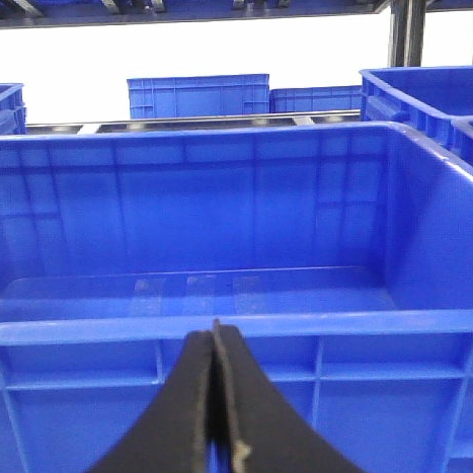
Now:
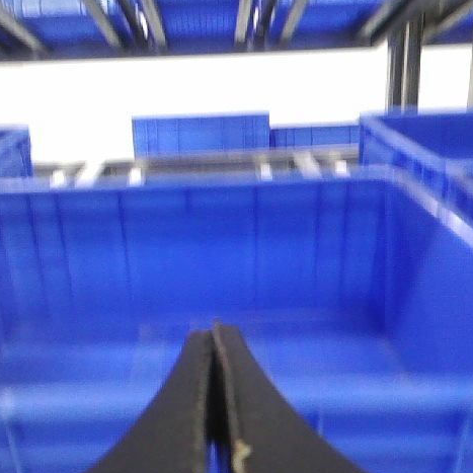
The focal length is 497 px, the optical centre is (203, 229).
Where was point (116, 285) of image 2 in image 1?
[112, 238]
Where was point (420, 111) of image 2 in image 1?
[424, 67]
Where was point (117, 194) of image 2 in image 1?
[112, 145]
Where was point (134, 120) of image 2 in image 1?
[130, 80]
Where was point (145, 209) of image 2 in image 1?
[140, 159]
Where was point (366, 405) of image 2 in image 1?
[367, 332]
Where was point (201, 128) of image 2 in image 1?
[199, 91]
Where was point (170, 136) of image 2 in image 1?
[168, 96]
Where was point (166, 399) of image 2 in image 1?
on the gripper
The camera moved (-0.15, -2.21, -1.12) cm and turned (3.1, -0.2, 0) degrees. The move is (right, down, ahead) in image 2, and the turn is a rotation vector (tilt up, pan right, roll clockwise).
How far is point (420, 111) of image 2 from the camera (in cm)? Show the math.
In image 1: (424, 67)
Lens distortion: small
Corrected for the turn = (424, 67) rotated by (-3.1, 0.2, 0) degrees = (423, 96)
Shift in y = 96 - 111 = -15 px
Pixels from centre = 96 - 229 = -133 px
Depth = (focal length × move down - pixels from centre × move ahead) / shift = (497 × (-2.21) - (-133) × (-1.12)) / (-15) = (-1098.37 - 148.96) / (-15) = -1247.33 / (-15) = 83.2 cm
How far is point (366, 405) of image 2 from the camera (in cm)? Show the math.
In image 1: (367, 332)
Lens distortion: small
Corrected for the turn = (367, 332) rotated by (-3.1, 0.2, 0) degrees = (371, 361)
Shift in y = 361 - 405 = -44 px
Pixels from centre = 361 - 229 = 132 px
Depth = (focal length × move down - pixels from centre × move ahead) / shift = (497 × (-2.21) - 132 × (-1.12)) / (-44) = (-1098.37 - (-147.84)) / (-44) = -950.53 / (-44) = 21.6 cm
